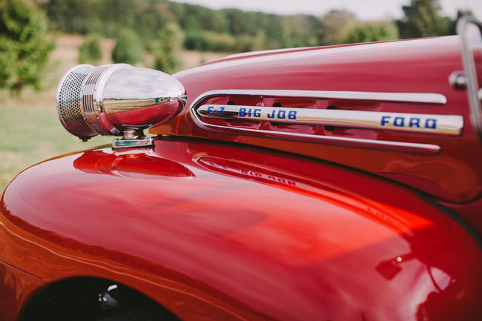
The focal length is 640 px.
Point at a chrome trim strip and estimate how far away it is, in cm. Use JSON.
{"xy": [337, 118], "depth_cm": 135.1}
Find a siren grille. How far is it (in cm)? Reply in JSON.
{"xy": [73, 101], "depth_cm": 155.7}
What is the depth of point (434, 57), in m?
1.283
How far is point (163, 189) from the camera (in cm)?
127.3
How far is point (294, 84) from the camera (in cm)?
144.4
